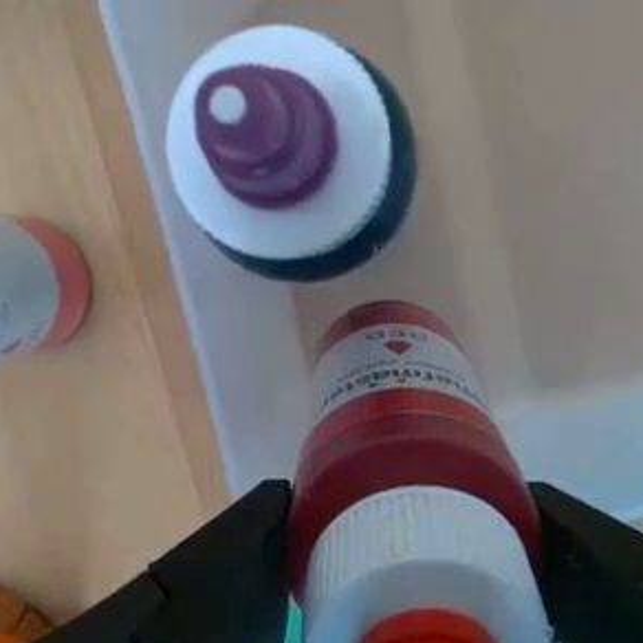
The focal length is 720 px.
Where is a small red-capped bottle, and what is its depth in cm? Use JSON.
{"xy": [415, 518], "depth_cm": 7.9}
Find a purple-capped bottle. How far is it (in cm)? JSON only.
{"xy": [291, 150], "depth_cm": 8.0}
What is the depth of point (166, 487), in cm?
19.7
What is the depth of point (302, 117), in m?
0.079
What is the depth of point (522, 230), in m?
0.178
